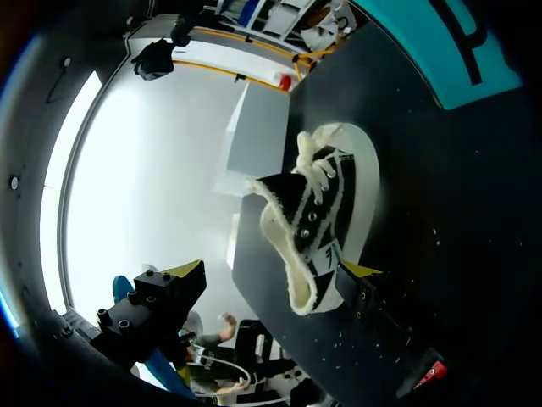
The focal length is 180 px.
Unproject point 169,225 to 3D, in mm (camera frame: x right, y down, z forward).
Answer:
(-876, 201, 1352)

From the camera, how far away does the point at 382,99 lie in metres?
0.184

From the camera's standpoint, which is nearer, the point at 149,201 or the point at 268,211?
the point at 268,211

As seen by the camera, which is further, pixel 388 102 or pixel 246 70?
pixel 246 70

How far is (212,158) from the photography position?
5.053 feet

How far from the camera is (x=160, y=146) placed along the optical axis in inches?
53.22

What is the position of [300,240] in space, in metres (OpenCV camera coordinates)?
(0.026, 0.036, 0.161)

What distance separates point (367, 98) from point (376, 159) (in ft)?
0.366

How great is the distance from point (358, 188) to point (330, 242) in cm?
6.6

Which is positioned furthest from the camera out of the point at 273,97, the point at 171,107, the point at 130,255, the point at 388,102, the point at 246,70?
the point at 246,70

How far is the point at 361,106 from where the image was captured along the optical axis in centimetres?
22.3

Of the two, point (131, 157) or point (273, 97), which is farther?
point (131, 157)

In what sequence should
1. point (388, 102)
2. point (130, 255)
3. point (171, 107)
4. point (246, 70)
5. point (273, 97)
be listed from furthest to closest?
point (246, 70) > point (171, 107) > point (130, 255) > point (273, 97) > point (388, 102)

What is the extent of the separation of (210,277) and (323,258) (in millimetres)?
1542

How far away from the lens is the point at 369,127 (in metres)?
0.207

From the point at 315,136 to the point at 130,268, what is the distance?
1.747 meters

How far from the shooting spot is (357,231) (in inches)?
7.17

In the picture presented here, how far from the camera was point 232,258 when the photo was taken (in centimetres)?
139.8

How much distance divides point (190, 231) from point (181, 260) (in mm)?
272

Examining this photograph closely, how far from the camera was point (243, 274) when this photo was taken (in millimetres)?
603

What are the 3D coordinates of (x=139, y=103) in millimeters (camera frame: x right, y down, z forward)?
(-1371, -1016, 1258)

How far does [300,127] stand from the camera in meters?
0.403

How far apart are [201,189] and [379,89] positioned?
1518 millimetres
